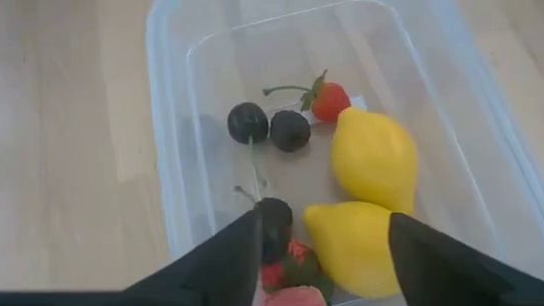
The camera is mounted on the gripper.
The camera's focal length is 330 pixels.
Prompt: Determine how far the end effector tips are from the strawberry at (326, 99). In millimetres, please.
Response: 108 mm.

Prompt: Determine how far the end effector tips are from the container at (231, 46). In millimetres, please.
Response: 184 mm.

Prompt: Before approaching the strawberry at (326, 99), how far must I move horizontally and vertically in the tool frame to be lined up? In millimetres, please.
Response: 8 mm to the right, 32 mm up.

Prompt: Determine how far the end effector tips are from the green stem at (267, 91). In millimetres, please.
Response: 143 mm.

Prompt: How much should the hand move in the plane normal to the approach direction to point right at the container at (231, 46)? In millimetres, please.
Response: 58 mm to the left, 63 mm up.

